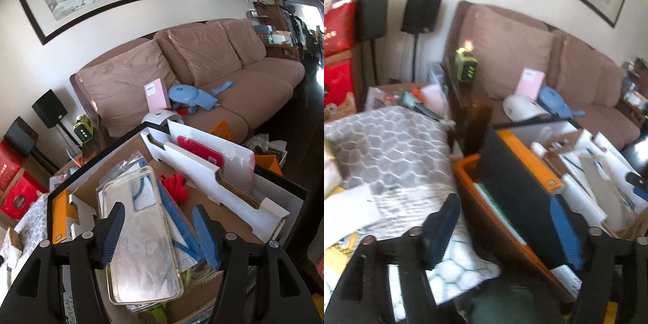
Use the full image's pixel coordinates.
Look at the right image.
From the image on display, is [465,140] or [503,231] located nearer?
[503,231]

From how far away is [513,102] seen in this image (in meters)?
0.741

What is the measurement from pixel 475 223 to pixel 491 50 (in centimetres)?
78.5

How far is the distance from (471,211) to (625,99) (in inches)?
90.65

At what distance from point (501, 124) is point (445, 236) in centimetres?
24.2

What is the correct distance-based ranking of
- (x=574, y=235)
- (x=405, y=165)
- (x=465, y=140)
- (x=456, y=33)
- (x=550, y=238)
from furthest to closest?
1. (x=456, y=33)
2. (x=465, y=140)
3. (x=405, y=165)
4. (x=550, y=238)
5. (x=574, y=235)

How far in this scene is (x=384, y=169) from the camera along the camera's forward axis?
24.9 centimetres

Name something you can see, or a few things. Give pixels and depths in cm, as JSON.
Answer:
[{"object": "grey patterned cloth", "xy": [388, 146], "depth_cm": 28.3}, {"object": "orange tray", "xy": [464, 168], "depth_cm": 37.3}]

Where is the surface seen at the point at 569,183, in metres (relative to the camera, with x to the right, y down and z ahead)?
(0.122, 0.033, 0.235)

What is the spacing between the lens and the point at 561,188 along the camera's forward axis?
0.229m

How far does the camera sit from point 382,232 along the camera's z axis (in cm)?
18.4

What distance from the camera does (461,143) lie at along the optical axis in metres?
0.564

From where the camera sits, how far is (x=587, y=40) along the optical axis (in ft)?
3.775

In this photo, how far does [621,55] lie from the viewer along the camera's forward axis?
55.99 inches

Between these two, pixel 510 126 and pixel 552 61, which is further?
pixel 552 61

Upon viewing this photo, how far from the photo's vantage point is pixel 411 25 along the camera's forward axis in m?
0.588

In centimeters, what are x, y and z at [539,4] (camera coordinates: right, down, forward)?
(33.9, -111.7, 80.7)

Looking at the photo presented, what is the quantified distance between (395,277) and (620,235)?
1.048ft
